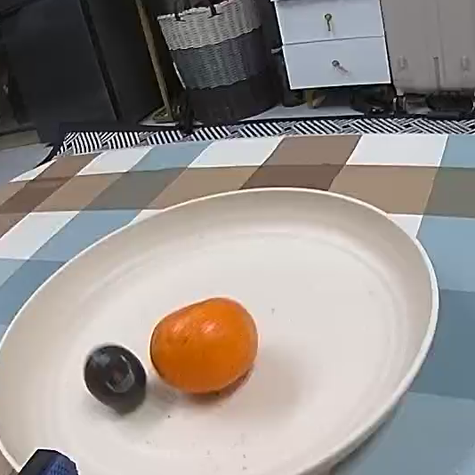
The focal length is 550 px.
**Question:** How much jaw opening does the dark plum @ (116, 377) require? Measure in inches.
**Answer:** Best guess: 1.2 inches.

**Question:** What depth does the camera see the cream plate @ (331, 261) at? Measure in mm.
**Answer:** 265 millimetres from the camera.

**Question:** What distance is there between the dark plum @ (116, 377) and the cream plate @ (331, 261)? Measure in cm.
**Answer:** About 11.6 centimetres apart.

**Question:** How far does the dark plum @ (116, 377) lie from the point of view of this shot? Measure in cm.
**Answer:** Looks like 20.5 centimetres.

